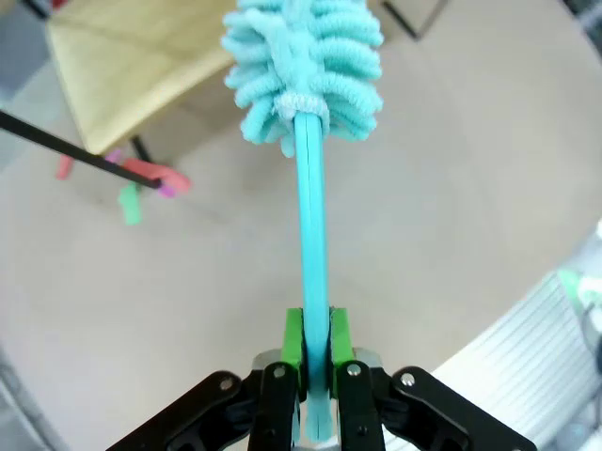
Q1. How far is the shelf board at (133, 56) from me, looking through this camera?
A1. 9.4 inches

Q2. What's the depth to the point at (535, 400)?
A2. 22.0 inches

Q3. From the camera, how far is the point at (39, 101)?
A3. 15.4 inches

